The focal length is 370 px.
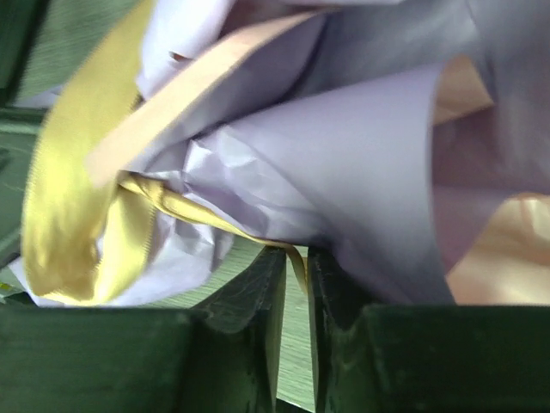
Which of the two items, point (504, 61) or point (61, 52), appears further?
point (61, 52)

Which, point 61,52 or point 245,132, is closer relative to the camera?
point 245,132

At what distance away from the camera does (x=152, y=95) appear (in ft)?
0.37

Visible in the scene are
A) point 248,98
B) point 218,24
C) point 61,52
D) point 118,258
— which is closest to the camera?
point 218,24

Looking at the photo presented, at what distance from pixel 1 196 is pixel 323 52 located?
12.6 cm

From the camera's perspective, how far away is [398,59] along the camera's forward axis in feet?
0.44

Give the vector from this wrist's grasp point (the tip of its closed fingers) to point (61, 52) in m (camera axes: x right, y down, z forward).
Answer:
(-0.161, -0.128, 0.128)

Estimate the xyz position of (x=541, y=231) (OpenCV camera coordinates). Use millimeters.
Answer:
(99, 9, 129)

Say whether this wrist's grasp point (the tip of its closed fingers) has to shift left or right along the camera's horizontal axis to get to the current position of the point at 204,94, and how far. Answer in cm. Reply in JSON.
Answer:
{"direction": "left", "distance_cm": 2.7}

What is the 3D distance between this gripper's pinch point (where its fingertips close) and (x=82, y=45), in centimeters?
21.8

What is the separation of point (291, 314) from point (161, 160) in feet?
0.41

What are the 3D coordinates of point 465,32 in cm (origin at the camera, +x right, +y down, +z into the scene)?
(6.7, -6.1, 12.5)

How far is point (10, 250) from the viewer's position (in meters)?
0.14

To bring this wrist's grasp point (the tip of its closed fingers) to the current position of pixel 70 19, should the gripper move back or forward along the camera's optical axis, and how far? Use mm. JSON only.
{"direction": "forward", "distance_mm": 113}

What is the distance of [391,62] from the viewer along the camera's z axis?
13.3 cm

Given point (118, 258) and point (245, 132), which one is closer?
point (245, 132)

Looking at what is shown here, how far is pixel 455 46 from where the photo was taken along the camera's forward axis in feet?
0.42

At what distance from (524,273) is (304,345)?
119 mm

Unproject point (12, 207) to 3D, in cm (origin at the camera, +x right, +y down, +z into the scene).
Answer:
(-9.3, 0.0, 13.8)

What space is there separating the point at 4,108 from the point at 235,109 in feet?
0.28

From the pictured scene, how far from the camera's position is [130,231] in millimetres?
138

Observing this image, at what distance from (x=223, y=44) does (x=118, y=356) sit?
0.08 m

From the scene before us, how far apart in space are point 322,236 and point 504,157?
76mm

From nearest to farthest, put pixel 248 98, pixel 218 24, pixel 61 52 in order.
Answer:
pixel 218 24
pixel 248 98
pixel 61 52

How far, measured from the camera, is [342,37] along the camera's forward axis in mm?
136

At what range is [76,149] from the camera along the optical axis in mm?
126

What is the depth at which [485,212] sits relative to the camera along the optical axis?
0.445ft
